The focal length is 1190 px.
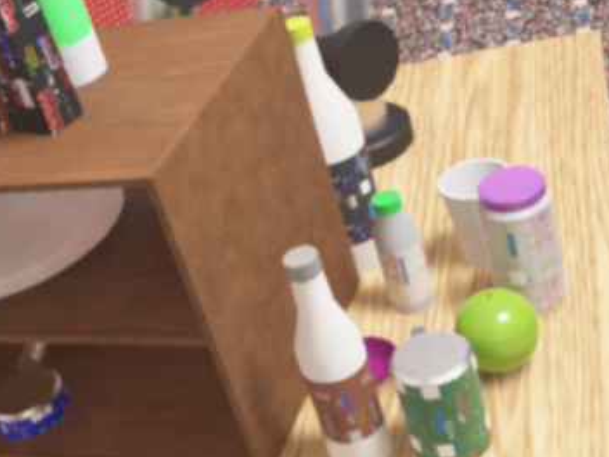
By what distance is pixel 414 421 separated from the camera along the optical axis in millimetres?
1054

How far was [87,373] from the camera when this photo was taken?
1332mm

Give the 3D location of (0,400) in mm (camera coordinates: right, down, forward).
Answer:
(-329, 186, 1269)

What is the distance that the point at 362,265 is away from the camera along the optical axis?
1364 millimetres

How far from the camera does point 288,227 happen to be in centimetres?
117.9

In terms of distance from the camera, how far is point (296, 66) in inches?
47.58

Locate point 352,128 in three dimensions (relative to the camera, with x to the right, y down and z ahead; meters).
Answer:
(0.051, -0.107, 1.287)

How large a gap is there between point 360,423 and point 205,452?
0.607 feet

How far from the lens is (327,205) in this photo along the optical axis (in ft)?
4.18

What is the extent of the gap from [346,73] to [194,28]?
33.6cm

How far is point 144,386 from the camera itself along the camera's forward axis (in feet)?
4.21

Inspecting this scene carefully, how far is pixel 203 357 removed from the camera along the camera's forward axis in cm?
130.1

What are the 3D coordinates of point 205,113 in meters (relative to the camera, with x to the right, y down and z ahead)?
(-0.086, -0.099, 1.028)

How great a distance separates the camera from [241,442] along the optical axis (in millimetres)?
1168
